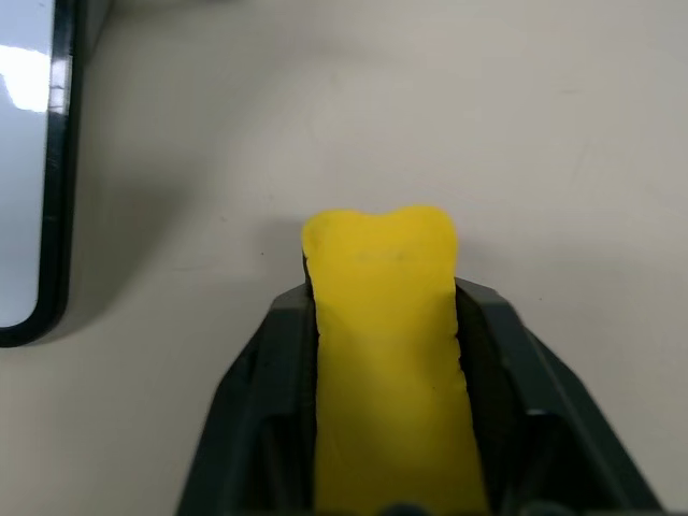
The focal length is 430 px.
### Distance from camera to the surface at (x=307, y=142) minus distance to the surface at (x=369, y=397): what is it?
A. 51 millimetres
B. 23 millimetres
C. 34 millimetres
D. 16 millimetres
A

### What depth does the camera see the yellow eraser at (x=387, y=356) at?
A. 81 millimetres
B. 163 millimetres
A

### Which of the two, the surface at (x=436, y=255) or the surface at (x=318, y=184), is further from the camera?
A. the surface at (x=318, y=184)
B. the surface at (x=436, y=255)
A

### Is the surface at (x=48, y=24) more distant from the camera than 130 millimetres?
A. Yes
B. No
B

### Is the distance from the camera to the surface at (x=102, y=320) smaller than the distance from the camera to the surface at (x=473, y=404)?
A. Yes
B. No
B

